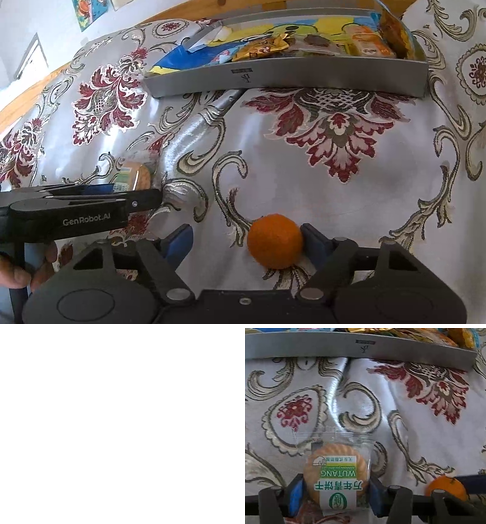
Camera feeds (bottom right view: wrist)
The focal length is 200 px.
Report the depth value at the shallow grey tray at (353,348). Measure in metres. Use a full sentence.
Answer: In camera coordinates, the shallow grey tray at (353,348) has a depth of 0.235 m.
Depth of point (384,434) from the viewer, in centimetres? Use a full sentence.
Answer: Point (384,434) sits 19.2 cm from the camera.
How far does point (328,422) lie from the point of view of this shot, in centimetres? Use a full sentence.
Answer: Point (328,422) lies at roughly 17.3 cm from the camera.
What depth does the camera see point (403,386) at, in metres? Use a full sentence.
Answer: Point (403,386) sits 0.235 m from the camera.
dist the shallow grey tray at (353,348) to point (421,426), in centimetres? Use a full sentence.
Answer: The segment joining the shallow grey tray at (353,348) and point (421,426) has a length of 12.3 cm.
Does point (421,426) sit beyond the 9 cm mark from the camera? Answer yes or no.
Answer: yes
